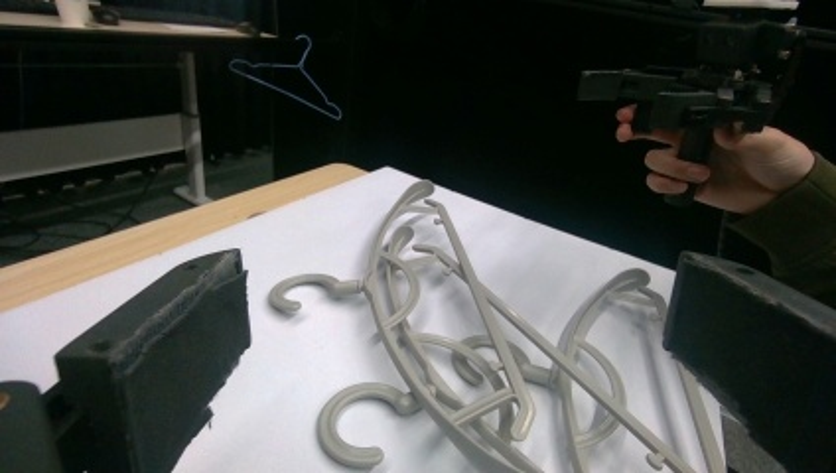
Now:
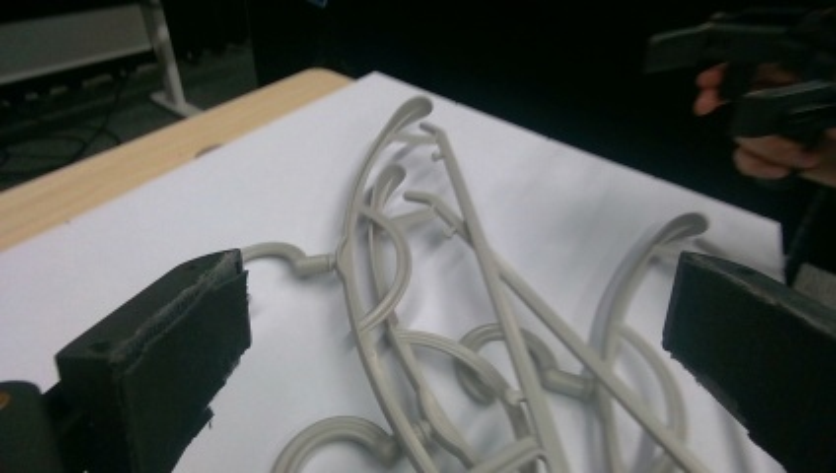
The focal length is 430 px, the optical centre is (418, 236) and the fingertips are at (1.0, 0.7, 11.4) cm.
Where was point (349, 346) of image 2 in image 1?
[375, 342]
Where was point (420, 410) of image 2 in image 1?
[428, 380]
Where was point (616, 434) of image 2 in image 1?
[573, 407]
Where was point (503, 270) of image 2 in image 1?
[490, 296]
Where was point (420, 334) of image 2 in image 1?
[428, 334]
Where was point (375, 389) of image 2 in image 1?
[396, 362]
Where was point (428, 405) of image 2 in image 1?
[434, 375]
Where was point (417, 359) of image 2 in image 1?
[425, 353]
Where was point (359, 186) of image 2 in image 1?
[379, 240]
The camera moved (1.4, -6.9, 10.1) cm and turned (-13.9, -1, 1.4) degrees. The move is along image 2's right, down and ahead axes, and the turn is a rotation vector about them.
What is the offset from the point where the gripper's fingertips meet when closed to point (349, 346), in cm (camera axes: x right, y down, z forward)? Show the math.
Match in image 1: (375, 342)
Lens distortion: small
Corrected for the turn = (375, 342) rotated by (13.9, 1, -1.4) degrees = (385, 236)
Parallax in y = 236 - 346 = -110 px
Pixels from centre = 236 - 236 = 0 px
Depth = (focal length · move down - pixels from centre · move ahead) / parallax = (430 · (-6.9) - 0 · 10.1) / (-110) = (-2967 - 0) / (-110) = -2967 / (-110) = 27.0 cm
Right of the camera = (x - centre x) · depth / focal length = (349 - 418) · 27.0 / 430 = -4.3 cm
Down from the camera = (y - centre y) · depth / focal length = (346 - 236) · 27.0 / 430 = 6.9 cm
From the fingertips = (right, down, depth) - fingertips = (-4.3, 6.9, 27.0) - (1.0, 0.7, 11.4) = (-5.3, 6.2, 15.6) cm
Is that point where the fingertips would close? no
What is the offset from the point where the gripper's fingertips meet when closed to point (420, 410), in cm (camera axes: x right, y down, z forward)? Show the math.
Match in image 1: (428, 380)
Lens distortion: small
Corrected for the turn = (428, 380) rotated by (13.9, 1, -1.4) degrees = (437, 270)
Parallax in y = 270 - 410 = -140 px
Pixels from centre = 270 - 236 = 34 px
Depth = (focal length · move down - pixels from centre · move ahead) / parallax = (430 · (-6.9) - 34 · 10.1) / (-140) = (-2967 - 343.4) / (-140) = -3310.4 / (-140) = 23.6 cm
Right of the camera = (x - centre x) · depth / focal length = (420 - 418) · 23.6 / 430 = 0.1 cm
Down from the camera = (y - centre y) · depth / focal length = (410 - 236) · 23.6 / 430 = 9.5 cm
From the fingertips = (right, down, depth) - fingertips = (0.1, 9.5, 23.6) - (1.0, 0.7, 11.4) = (-0.9, 8.8, 12.2) cm
Is that point where the fingertips would close? no
